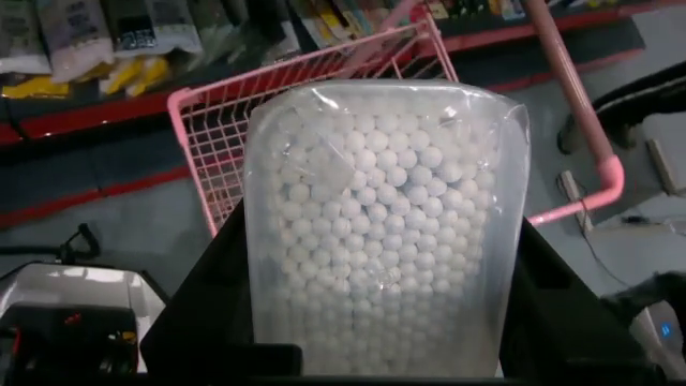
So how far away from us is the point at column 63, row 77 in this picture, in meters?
0.651 m

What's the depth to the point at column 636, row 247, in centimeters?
159.5 cm

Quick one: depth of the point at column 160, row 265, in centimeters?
109.0 cm

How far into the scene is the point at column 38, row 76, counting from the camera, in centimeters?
65.1 cm

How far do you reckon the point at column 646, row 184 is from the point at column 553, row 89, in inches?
27.0 in

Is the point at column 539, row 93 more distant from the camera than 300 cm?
no

